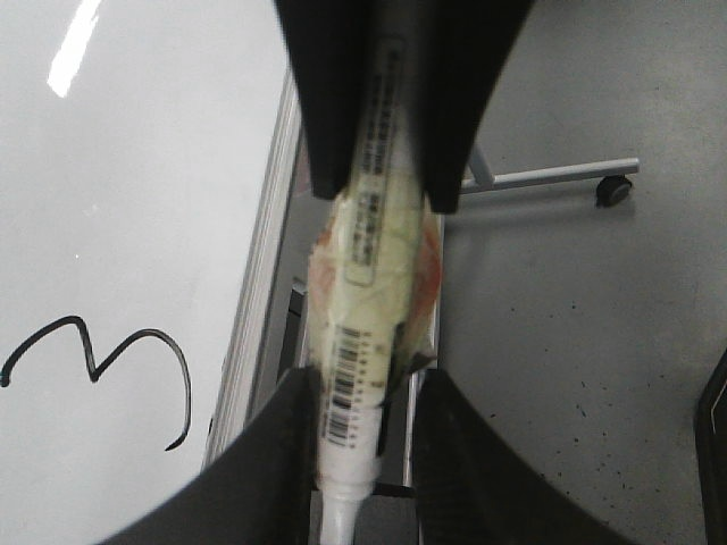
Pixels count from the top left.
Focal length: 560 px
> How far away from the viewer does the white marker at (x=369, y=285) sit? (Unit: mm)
Roughly 100 mm from the viewpoint.
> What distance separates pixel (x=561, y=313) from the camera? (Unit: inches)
That's 42.5 in.
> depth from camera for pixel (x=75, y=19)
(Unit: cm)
The depth is 32.4 cm.
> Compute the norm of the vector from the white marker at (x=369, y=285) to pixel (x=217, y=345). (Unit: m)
They're about 0.244 m apart.
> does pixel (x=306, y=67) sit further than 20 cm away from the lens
nope
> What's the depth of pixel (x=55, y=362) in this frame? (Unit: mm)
Depth: 275 mm.
